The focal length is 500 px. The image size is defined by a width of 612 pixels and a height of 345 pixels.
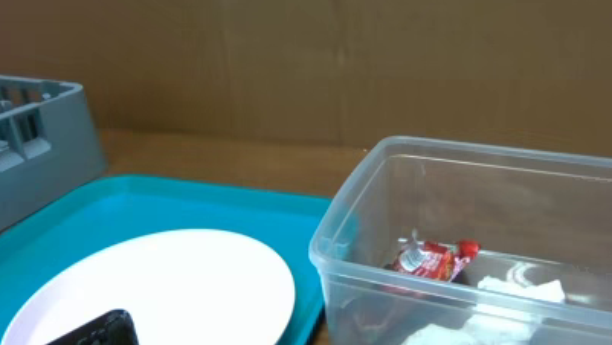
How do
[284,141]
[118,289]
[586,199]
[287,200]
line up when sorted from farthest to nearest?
[284,141] > [287,200] > [118,289] > [586,199]

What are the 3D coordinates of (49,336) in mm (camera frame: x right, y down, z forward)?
(-168, 109, 356)

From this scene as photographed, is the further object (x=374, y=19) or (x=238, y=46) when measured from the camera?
(x=238, y=46)

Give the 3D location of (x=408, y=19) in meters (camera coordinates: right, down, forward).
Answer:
(0.117, -0.175, 0.549)

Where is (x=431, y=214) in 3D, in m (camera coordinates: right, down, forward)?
(0.109, 0.036, 0.420)

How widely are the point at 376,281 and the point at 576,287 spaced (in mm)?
208

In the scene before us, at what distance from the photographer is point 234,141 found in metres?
0.69

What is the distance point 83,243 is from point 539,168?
401mm

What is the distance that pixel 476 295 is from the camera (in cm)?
23.6

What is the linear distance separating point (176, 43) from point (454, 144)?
41.5 cm

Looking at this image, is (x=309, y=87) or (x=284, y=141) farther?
(x=284, y=141)

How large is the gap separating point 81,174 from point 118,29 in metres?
0.21

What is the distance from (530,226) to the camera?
0.39 meters

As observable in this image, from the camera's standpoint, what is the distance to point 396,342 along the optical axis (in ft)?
0.92

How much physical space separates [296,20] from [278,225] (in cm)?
25.8

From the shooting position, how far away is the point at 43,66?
2.438ft

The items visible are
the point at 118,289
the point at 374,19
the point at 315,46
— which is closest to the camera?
the point at 118,289

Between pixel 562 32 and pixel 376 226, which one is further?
pixel 562 32

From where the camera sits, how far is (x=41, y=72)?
0.75m

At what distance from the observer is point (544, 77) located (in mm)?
529

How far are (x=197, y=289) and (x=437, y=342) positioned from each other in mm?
197

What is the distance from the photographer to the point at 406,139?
15.85 inches

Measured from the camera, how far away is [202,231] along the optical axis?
434 millimetres
